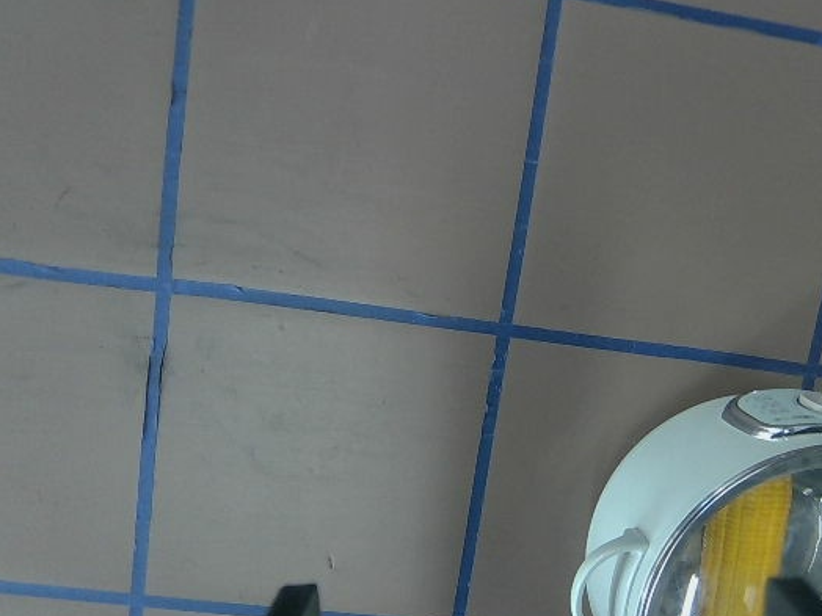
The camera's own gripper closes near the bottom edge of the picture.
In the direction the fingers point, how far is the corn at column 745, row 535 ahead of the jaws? Approximately 30.4 centimeters
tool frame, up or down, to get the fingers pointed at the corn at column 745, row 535 Down
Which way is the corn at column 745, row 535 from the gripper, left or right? Right
